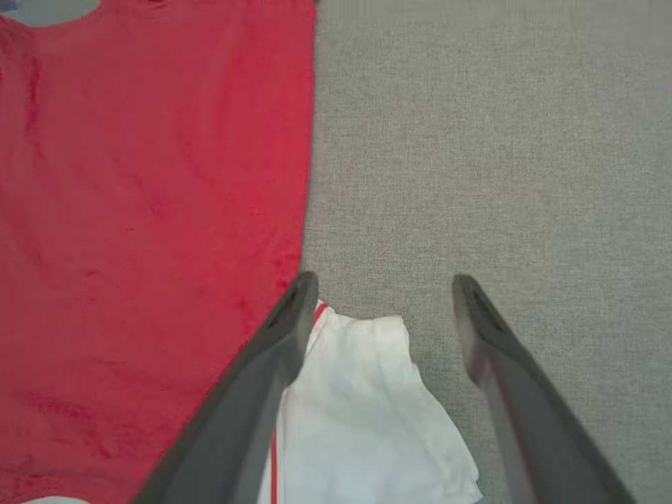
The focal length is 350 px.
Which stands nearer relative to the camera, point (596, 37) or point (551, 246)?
point (551, 246)

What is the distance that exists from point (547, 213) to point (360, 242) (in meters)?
0.117

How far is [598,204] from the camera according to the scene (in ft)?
0.637

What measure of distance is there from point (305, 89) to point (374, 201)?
0.103 meters

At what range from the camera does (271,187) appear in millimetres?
233

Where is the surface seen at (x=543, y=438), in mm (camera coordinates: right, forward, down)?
(36, 56, 33)

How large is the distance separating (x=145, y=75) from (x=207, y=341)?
0.219m

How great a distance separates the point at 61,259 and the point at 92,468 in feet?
0.460

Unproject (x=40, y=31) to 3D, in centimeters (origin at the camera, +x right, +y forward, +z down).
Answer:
(-27.7, 33.3, -20.7)

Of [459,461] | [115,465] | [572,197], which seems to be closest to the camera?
[459,461]

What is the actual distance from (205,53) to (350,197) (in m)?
0.176

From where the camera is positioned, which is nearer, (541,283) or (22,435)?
(541,283)

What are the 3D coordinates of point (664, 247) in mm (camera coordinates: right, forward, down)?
(196, 182, -3)

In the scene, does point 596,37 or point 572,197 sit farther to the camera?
point 596,37

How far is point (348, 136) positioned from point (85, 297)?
0.207 m

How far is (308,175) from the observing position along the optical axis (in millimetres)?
233

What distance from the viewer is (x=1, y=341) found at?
25.4cm

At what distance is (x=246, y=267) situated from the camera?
0.222 m

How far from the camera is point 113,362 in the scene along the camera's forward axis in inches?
9.11

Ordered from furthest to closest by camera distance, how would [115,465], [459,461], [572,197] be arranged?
[115,465], [572,197], [459,461]

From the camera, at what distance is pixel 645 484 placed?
16.1 cm

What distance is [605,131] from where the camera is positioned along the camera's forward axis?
0.671 ft

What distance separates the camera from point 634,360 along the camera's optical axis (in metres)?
0.174
